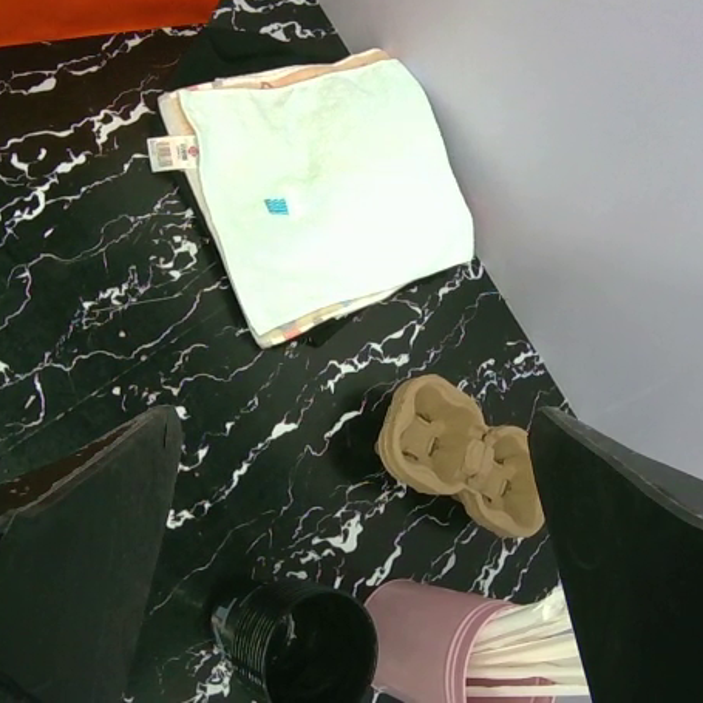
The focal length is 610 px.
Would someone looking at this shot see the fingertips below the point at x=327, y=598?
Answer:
no
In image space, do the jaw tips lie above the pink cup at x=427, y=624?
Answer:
yes
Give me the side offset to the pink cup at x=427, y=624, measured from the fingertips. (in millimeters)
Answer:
right by 59mm
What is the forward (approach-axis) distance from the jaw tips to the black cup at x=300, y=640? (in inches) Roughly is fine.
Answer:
roughly 2in
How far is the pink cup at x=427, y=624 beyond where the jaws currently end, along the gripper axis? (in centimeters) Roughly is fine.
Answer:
roughly 6cm
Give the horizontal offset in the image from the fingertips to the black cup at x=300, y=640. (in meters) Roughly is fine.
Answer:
left by 0.05m
